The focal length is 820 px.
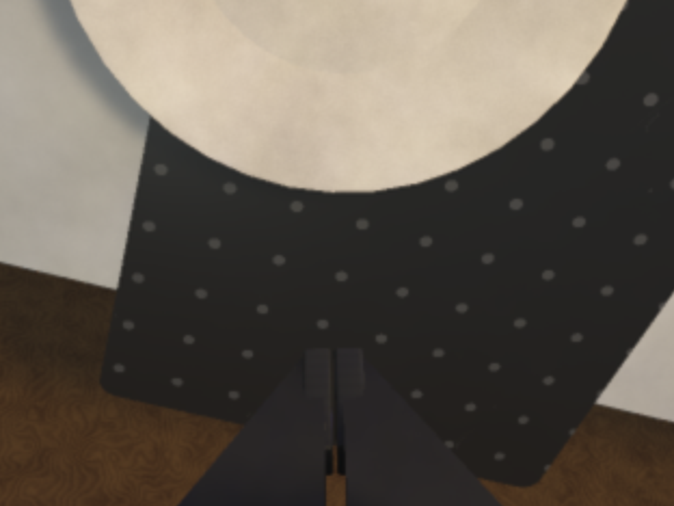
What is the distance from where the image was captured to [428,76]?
1.163 feet

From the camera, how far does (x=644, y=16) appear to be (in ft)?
1.138

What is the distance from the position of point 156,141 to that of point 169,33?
0.191ft

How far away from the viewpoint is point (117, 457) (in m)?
0.711

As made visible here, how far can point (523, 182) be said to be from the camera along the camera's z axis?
0.392m

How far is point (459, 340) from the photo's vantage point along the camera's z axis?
17.63 inches

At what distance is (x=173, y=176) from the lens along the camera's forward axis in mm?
391

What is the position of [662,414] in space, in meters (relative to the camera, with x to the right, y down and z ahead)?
(0.189, 0.094, 0.480)

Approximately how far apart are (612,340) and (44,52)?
319 mm

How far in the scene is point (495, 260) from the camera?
1.370 feet

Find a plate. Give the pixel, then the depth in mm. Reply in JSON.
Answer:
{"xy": [346, 22], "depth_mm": 345}

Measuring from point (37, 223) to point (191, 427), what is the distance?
1.301 ft

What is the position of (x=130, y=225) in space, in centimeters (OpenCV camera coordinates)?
(-10.2, -1.3, 40.8)

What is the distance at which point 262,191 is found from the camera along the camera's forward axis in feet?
1.298
